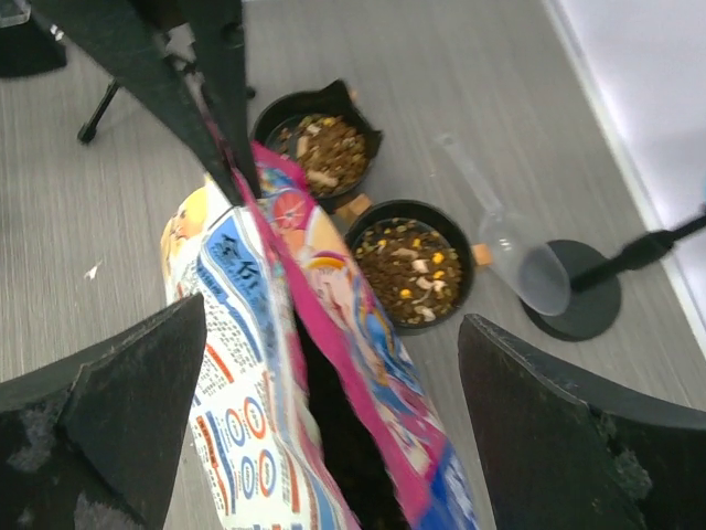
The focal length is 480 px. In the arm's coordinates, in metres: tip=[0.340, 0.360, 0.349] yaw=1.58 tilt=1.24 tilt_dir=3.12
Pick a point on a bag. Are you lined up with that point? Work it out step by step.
Bag: at (295, 314)
Spot straight below the gripper: (311, 360)
Offset right in the image ≈ -0.009 m
Offset up in the image ≈ 0.019 m
Image right, in the arm's axes = (cos(yaw), sin(yaw)) = (cos(1.58), sin(1.58)) = (-0.009, 1.000)
Image up, in the arm's axes = (-sin(yaw), cos(yaw)) = (-1.000, -0.009)
Move = offset right × image right + offset up × image up = -0.009 × (-0.009, 1.000) + 0.019 × (-1.000, -0.009) = (-0.019, -0.009) m
Target = tip + move = (0.340, 0.360) + (-0.019, -0.009) = (0.321, 0.351) m
Length of the move = √((-0.019)² + (-0.009)²) = 0.021 m
Lined up (within 0.02 m)? 0.021 ≥ 0.02, so no
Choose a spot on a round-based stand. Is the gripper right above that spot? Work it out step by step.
Round-based stand: at (594, 309)
Spot straight below the gripper: (311, 360)
Offset right in the image ≈ 0.302 m
Offset up in the image ≈ 0.097 m
Image right, in the arm's axes = (cos(yaw), sin(yaw)) = (cos(1.58), sin(1.58)) = (-0.009, 1.000)
Image up, in the arm's axes = (-sin(yaw), cos(yaw)) = (-1.000, -0.009)
Move = offset right × image right + offset up × image up = 0.302 × (-0.009, 1.000) + 0.097 × (-1.000, -0.009) = (-0.100, 0.301) m
Target = tip + move = (0.340, 0.360) + (-0.100, 0.301) = (0.240, 0.661) m
Length of the move = √((-0.100)² + 0.301²) = 0.317 m
Lined up (within 0.02 m)? 0.317 ≥ 0.02, so no
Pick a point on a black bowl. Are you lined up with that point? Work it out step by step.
Black bowl: at (402, 209)
Spot straight below the gripper: (311, 360)
Offset right in the image ≈ 0.098 m
Offset up in the image ≈ 0.188 m
Image right, in the arm's axes = (cos(yaw), sin(yaw)) = (cos(1.58), sin(1.58)) = (-0.009, 1.000)
Image up, in the arm's axes = (-sin(yaw), cos(yaw)) = (-1.000, -0.009)
Move = offset right × image right + offset up × image up = 0.098 × (-0.009, 1.000) + 0.188 × (-1.000, -0.009) = (-0.189, 0.096) m
Target = tip + move = (0.340, 0.360) + (-0.189, 0.096) = (0.151, 0.456) m
Length of the move = √((-0.189)² + 0.096²) = 0.212 m
Lined up (within 0.02 m)? 0.212 ≥ 0.02, so no
